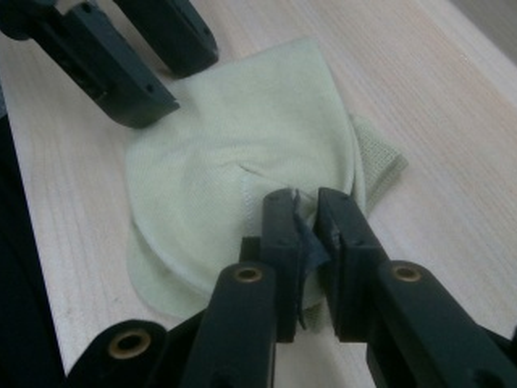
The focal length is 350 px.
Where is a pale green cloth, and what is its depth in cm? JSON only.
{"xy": [259, 134], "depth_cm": 11.8}
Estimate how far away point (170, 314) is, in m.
0.11
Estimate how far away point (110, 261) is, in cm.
12.3
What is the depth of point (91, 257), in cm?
12.4
